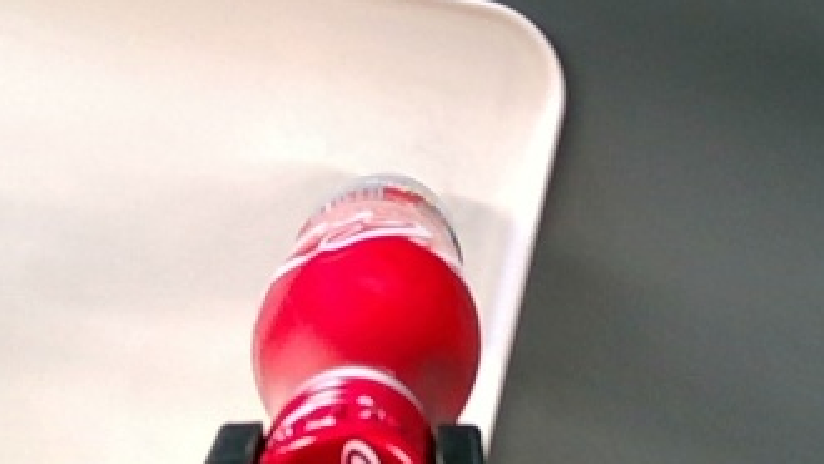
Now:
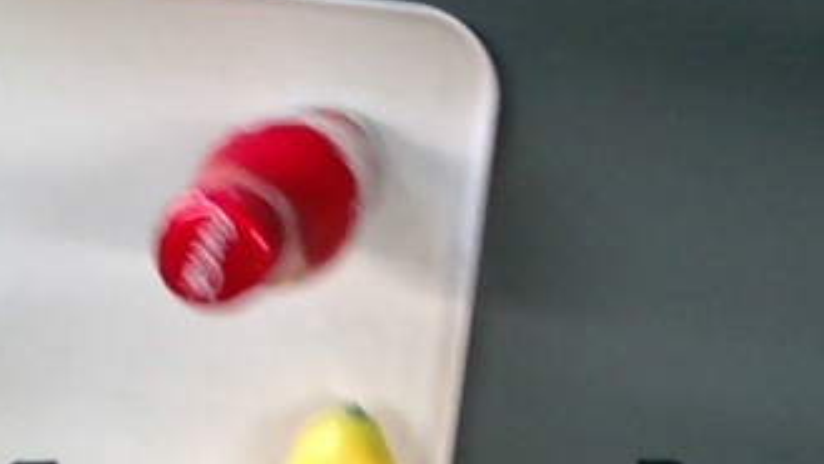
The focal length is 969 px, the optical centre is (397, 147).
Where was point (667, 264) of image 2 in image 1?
[728, 300]
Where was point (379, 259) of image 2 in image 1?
hidden
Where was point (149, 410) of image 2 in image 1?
[160, 408]
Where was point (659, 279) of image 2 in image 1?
[718, 315]
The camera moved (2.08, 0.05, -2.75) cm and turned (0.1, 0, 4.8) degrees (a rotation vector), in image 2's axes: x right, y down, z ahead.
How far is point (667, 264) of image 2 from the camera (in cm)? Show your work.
Same point in image 1: (728, 300)
Lens distortion: small
With the camera's turn undone = (728, 300) rotated by (-0.1, 0, -4.8) degrees = (740, 273)
Disparity in x = 740 - 667 = 73 px
Pixels from centre = 740 - 397 = 343 px
Depth = (focal length * move right - pixels from centre * move ahead) / disparity = (969 * 2.08 - 343 * (-2.75)) / 73 = (2015.52 - (-943.25)) / 73 = 2958.77 / 73 = 40.5 cm
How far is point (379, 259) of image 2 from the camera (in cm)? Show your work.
Same point in image 1: hidden, so can't triangulate
Estimated depth: about 40.4 cm
